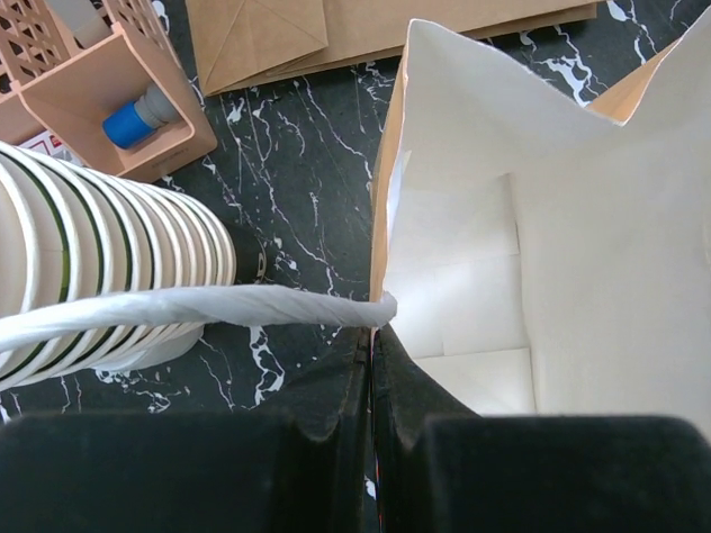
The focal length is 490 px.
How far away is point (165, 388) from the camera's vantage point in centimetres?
41.7

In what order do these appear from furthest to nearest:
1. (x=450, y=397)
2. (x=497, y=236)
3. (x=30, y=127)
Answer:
(x=30, y=127)
(x=497, y=236)
(x=450, y=397)

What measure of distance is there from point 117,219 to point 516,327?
0.864 feet

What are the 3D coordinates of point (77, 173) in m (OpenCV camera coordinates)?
(-0.108, -0.036, 0.192)

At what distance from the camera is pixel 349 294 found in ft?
1.290

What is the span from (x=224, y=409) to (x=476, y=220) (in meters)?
0.257

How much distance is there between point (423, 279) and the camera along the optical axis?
34.6 cm

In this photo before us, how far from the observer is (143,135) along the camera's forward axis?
394mm

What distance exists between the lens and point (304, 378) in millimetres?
97

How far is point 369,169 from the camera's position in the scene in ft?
1.273

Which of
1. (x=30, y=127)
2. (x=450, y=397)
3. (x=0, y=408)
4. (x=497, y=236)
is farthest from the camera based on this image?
(x=0, y=408)

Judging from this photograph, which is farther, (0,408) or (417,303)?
(0,408)

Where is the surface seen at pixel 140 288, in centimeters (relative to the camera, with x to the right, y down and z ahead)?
(-8.6, 0.9, 19.8)

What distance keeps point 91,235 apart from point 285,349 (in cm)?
24.5

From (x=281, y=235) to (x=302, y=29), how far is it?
0.154 m

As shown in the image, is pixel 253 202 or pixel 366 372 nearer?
pixel 366 372

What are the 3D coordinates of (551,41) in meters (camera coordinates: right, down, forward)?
(0.151, -0.174, 0.366)

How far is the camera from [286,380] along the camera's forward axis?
1.321 feet

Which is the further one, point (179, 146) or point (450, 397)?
point (179, 146)

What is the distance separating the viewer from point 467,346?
348mm

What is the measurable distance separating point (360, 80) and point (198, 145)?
0.137m

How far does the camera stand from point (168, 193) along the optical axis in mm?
260

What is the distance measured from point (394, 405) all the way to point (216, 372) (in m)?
0.358
